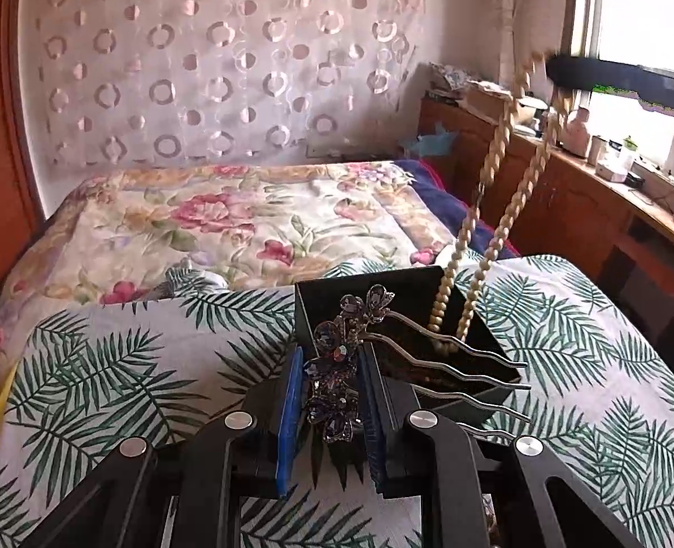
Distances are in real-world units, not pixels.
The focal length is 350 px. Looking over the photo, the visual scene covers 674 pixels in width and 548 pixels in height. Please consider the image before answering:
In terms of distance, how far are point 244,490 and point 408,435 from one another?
4.1 cm

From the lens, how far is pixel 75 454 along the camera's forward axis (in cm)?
16.9

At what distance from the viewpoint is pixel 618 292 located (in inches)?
43.12

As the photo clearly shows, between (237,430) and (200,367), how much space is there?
0.659 feet

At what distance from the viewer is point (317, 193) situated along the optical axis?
118.0cm

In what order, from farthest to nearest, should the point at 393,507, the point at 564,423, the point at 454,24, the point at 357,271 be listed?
1. the point at 454,24
2. the point at 357,271
3. the point at 564,423
4. the point at 393,507

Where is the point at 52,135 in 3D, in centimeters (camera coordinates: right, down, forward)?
(-163.5, -78.7, 137.5)

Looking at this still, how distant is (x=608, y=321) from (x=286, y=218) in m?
0.868

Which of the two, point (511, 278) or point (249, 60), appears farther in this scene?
point (249, 60)

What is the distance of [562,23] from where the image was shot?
123.2 centimetres

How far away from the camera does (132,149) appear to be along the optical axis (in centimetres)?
164.3

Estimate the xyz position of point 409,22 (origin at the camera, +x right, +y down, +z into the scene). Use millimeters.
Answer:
(449, -1513, 1662)

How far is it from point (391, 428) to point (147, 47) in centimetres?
202.4

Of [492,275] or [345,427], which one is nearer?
[345,427]

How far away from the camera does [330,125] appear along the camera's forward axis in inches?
76.90

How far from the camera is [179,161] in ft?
5.883

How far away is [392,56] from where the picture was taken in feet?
5.812

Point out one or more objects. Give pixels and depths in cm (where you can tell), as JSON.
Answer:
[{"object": "pearl necklace", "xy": [500, 234]}, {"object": "floral bedspread", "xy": [230, 222], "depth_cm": 97.1}, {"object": "bright window", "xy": [670, 24]}, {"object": "wooden sideboard", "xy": [614, 199], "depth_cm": 97.9}, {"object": "hair comb", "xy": [340, 363], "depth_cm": 12.8}, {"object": "black box", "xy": [326, 301], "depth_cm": 26.8}]
